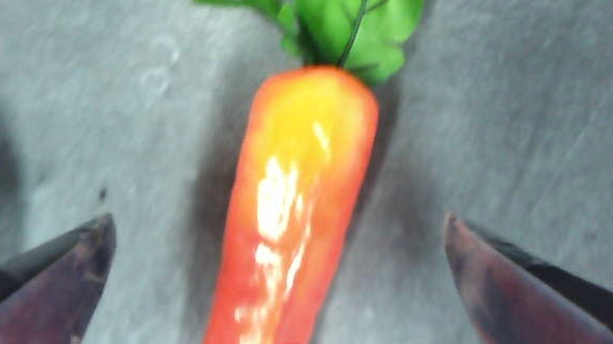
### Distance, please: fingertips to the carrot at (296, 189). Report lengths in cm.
1.3

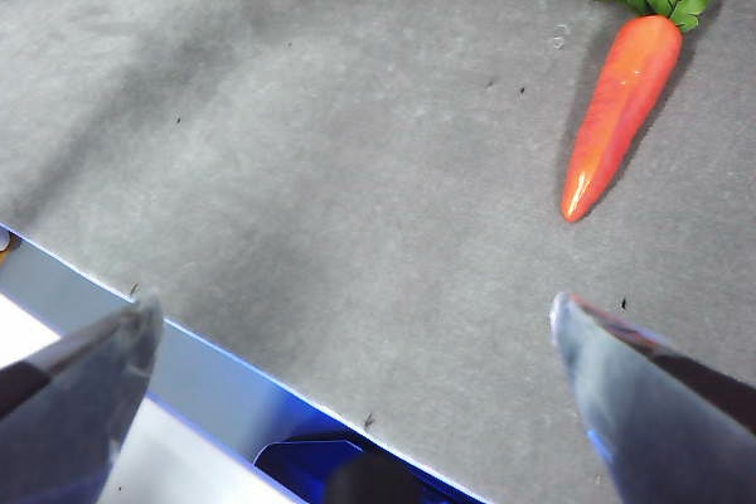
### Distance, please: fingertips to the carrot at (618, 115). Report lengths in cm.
27.0

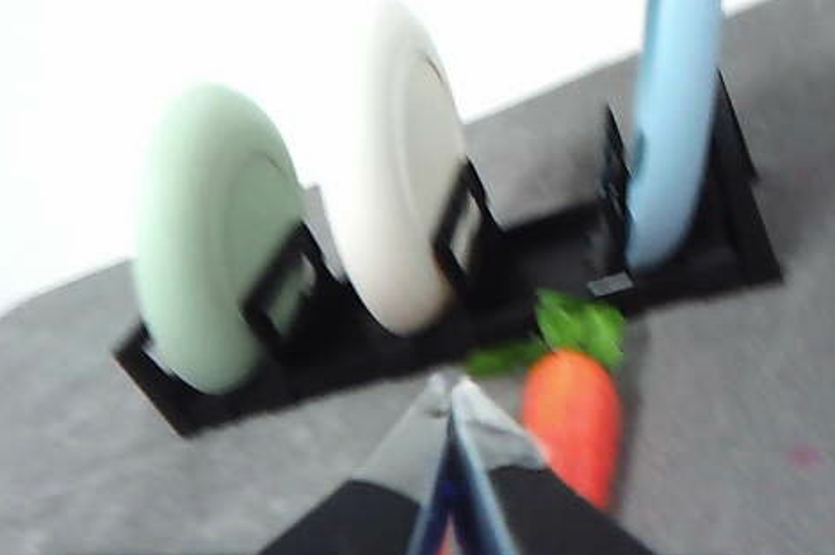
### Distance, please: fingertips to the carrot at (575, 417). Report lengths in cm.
21.6

